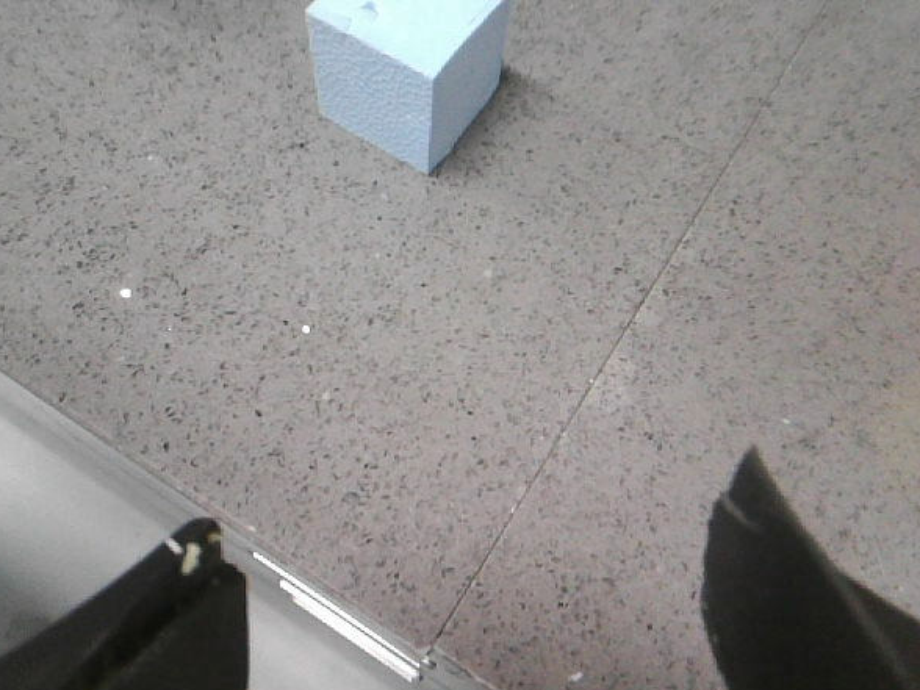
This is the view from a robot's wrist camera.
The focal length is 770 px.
(1) Are the gripper fingertips closer than 500 millimetres to the blue block? True or false?
Solution: true
